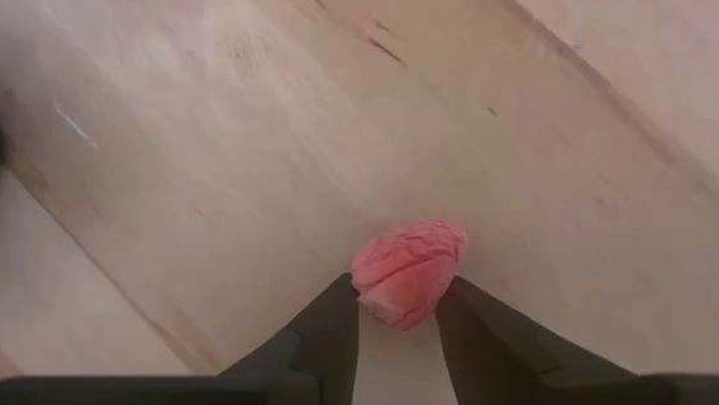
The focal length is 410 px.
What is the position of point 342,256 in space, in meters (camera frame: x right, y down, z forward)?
(-0.005, 0.015, 0.112)

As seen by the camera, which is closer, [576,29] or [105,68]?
[576,29]

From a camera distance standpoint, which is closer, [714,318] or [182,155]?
[714,318]

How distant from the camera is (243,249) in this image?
11.7 centimetres

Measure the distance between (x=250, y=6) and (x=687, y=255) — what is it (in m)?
0.131

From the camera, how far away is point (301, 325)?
7.2 cm

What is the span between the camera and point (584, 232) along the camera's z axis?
0.101m

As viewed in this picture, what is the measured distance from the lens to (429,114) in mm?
108

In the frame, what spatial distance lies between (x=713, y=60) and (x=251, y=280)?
129 millimetres

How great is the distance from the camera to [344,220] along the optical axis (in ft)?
0.367

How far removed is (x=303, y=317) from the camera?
7.6cm

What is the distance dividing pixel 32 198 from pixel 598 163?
16.5 cm

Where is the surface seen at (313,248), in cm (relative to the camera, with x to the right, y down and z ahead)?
(-1.3, 1.3, 11.3)

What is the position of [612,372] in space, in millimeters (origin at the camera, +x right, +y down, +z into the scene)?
(36, 24, 56)

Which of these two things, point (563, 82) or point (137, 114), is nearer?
point (563, 82)

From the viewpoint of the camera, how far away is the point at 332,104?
11.3 centimetres

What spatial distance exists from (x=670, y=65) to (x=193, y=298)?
139 mm

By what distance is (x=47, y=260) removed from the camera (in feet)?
0.422

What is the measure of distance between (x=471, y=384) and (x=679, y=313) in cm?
5.9

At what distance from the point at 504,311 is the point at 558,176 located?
42 millimetres

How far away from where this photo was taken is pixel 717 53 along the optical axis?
96 millimetres
